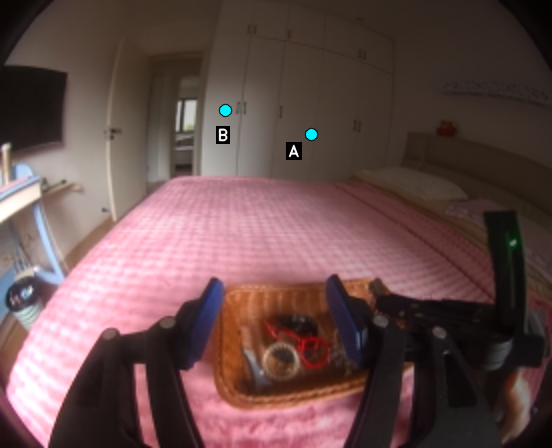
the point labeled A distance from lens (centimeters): 202
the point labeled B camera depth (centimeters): 176
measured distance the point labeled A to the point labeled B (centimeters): 90
